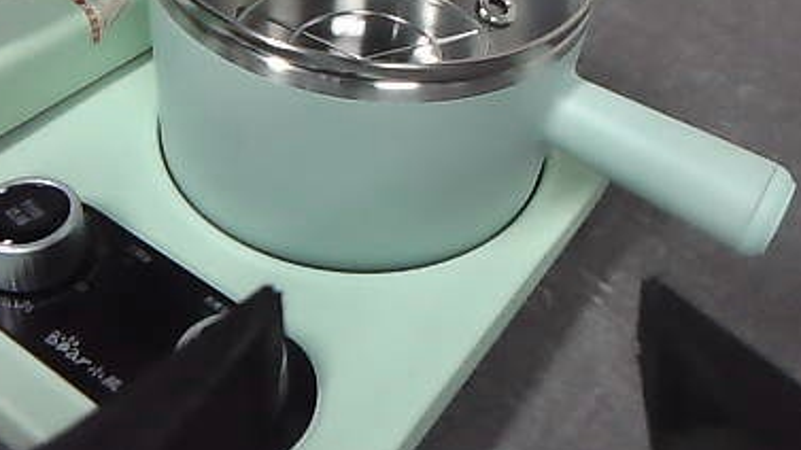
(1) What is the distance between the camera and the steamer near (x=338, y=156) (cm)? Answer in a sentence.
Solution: Measured from the camera, the steamer near (x=338, y=156) is 29.4 cm away.
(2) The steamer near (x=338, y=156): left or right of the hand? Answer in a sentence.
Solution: With respect to the fingers, the steamer near (x=338, y=156) is located on the left.
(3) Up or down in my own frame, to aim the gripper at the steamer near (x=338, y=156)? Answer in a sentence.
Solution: In the gripper's frame, pointing straight at the steamer near (x=338, y=156) requires the gripper to move down.
